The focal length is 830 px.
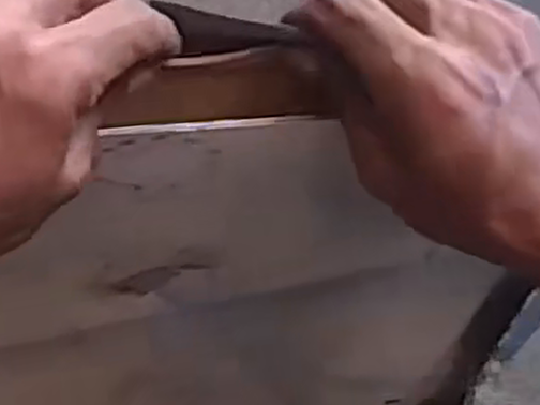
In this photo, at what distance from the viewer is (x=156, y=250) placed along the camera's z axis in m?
0.386

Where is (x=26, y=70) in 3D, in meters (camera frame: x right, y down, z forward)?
(-0.071, -0.038, 0.249)

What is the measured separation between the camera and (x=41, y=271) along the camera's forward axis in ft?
1.284

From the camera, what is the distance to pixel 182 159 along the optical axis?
333mm

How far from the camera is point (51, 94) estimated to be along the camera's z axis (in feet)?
0.834

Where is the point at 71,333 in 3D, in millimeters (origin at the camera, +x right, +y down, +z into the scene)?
(-106, 71, 445)

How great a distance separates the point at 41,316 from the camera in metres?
0.422

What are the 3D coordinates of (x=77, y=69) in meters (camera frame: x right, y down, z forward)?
(-0.059, -0.040, 0.259)

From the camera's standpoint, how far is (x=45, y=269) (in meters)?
0.391

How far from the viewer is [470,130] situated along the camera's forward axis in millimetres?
279

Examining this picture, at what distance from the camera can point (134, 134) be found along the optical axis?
0.314 meters

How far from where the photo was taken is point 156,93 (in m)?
0.323
